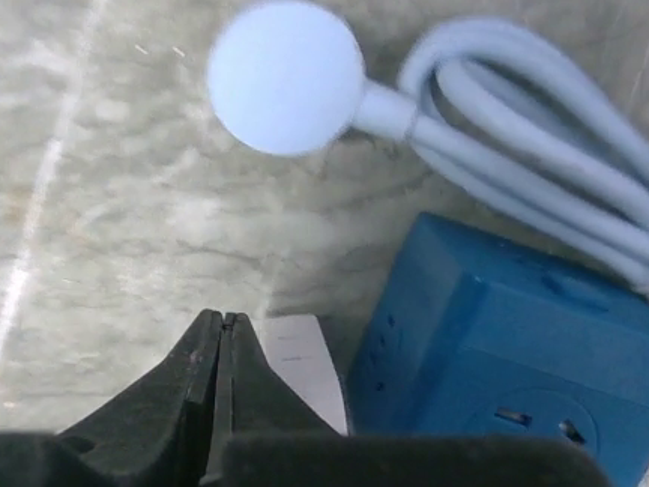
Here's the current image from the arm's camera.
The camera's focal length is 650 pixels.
**Question:** What distance is the point at (565, 218) from the camera at? No need to be exact.
**Answer:** Estimated at 17 cm.

**Question:** How far back from the lens is the point at (317, 84)? No need to be exact.
**Answer:** Looks like 15 cm.

**Question:** Estimate depth: the point at (220, 286). No need to be exact.
**Answer:** It's about 20 cm away.

**Question:** Please determine how far apart the point at (317, 84) and the point at (98, 301) are. No need to be exact.
**Answer:** Estimated: 10 cm.

**Question:** Give the depth of the point at (98, 301) relative to the camera. No need to be exact.
**Answer:** I'd say 20 cm.

